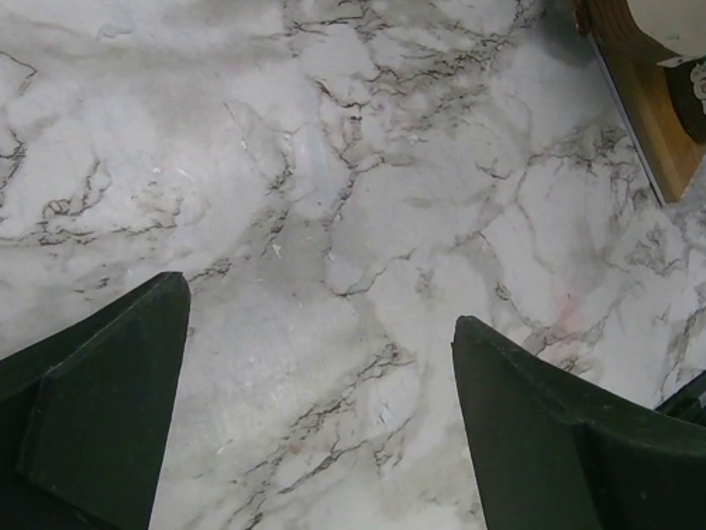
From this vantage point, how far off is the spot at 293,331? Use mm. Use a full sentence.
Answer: From where the picture was taken, the spot at 293,331 is about 235 mm away.
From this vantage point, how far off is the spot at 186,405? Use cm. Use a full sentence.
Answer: In this image, the depth of the spot at 186,405 is roughly 20.4 cm.
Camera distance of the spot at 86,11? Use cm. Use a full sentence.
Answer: The distance from the camera to the spot at 86,11 is 19.4 cm.
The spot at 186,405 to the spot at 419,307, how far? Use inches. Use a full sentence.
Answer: A straight line from the spot at 186,405 to the spot at 419,307 would be 4.9 in long.
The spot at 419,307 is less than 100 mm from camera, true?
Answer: no
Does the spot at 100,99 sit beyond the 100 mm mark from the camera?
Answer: yes
